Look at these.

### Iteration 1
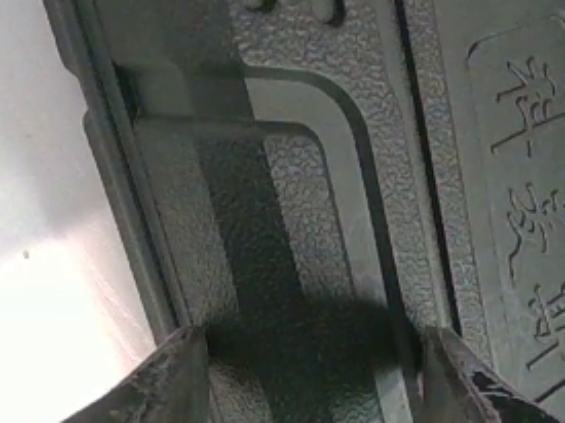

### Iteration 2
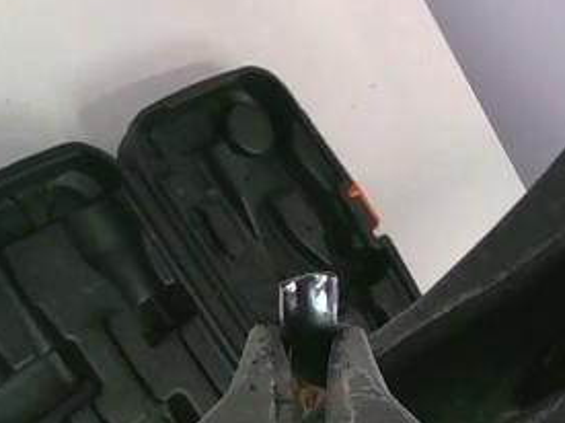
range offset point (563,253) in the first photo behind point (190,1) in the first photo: 2 inches.
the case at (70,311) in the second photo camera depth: 16 inches.
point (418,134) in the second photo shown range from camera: 27 inches.
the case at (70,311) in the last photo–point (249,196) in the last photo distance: 6 inches.
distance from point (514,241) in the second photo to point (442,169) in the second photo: 20 inches.
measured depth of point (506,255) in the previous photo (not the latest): 6 inches.
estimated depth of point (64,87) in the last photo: 19 inches.
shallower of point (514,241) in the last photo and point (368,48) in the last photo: Point (514,241) in the last photo.
